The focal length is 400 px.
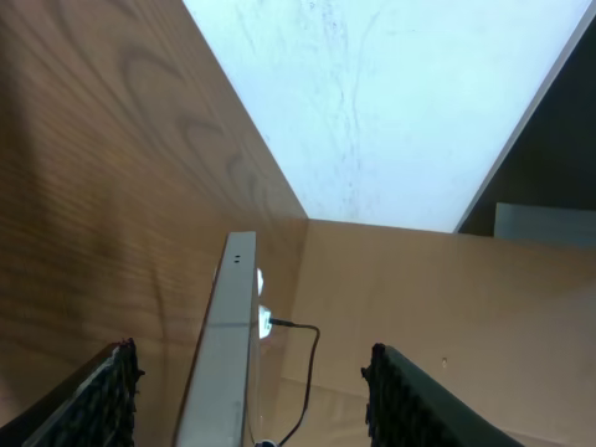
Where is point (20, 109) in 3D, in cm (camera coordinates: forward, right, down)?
(23.3, -17.1, -7.0)

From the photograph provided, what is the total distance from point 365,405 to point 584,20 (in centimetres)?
82.5

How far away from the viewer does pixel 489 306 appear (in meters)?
0.949

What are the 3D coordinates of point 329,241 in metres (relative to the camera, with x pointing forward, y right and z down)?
(1.072, 0.081, 0.047)

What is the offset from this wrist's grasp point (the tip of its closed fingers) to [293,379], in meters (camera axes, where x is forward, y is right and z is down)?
(0.893, -0.003, 0.347)

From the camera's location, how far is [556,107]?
583 millimetres

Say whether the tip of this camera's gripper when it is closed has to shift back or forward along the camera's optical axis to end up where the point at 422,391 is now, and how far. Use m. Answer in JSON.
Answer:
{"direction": "back", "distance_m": 0.023}

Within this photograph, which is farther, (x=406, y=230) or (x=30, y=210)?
(x=406, y=230)

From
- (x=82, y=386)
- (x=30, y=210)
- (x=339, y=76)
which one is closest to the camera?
(x=82, y=386)

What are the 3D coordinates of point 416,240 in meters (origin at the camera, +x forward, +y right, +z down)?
(1.028, 0.291, 0.042)

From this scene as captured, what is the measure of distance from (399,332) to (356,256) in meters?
0.207

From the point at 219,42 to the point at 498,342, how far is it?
0.849 metres

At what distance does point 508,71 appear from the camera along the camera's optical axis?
1.493ft

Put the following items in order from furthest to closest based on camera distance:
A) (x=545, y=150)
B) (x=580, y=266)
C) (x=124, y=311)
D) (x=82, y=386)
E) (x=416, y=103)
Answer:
(x=580, y=266), (x=545, y=150), (x=416, y=103), (x=124, y=311), (x=82, y=386)

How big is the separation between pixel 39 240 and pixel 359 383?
2.785 feet

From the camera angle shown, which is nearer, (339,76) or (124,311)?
(124,311)

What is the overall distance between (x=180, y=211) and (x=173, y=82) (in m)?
0.136

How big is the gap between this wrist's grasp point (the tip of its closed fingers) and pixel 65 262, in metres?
0.249

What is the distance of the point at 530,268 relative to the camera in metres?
0.953

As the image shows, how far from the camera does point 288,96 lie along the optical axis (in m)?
0.553

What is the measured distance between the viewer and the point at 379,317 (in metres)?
0.992

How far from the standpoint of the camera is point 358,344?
3.225 feet

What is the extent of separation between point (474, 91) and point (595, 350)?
69.8cm

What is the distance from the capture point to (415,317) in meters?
0.976

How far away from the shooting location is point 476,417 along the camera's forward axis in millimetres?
65

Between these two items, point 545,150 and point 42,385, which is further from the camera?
point 545,150

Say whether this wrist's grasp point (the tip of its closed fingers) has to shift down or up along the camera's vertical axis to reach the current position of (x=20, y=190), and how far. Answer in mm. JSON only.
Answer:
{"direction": "up", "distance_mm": 55}
